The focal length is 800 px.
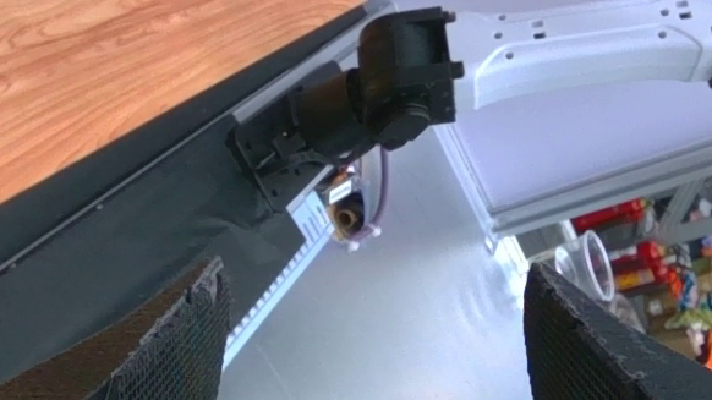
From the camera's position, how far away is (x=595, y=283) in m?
0.971

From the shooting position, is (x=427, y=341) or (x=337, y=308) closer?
(x=337, y=308)

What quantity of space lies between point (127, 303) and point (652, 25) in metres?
0.400

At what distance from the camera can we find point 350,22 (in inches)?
32.94

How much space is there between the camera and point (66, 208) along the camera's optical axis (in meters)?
0.449

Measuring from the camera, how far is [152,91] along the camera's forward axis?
1.760ft

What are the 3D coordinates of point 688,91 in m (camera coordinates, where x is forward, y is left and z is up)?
(0.835, -0.356, 0.117)

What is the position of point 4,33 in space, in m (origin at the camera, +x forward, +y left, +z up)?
(0.445, 0.197, 0.093)

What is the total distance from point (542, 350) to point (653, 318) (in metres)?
4.945

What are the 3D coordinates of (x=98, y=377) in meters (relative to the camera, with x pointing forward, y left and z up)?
(0.090, 0.029, -0.020)

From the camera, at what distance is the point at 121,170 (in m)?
0.494

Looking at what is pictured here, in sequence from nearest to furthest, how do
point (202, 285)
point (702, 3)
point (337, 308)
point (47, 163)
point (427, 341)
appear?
point (202, 285) → point (47, 163) → point (702, 3) → point (337, 308) → point (427, 341)

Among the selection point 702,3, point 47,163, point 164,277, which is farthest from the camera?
point 702,3

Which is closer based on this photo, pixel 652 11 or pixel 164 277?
pixel 164 277

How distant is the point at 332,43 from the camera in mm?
772

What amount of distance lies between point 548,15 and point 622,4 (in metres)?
0.054

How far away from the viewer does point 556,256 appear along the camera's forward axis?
0.998 m

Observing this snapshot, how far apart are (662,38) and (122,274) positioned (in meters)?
0.394

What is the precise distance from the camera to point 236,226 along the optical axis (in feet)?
1.841

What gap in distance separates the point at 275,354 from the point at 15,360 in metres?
0.201

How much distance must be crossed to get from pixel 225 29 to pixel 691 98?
0.509m

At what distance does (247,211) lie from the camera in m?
0.577

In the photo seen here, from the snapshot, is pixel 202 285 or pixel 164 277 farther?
pixel 164 277
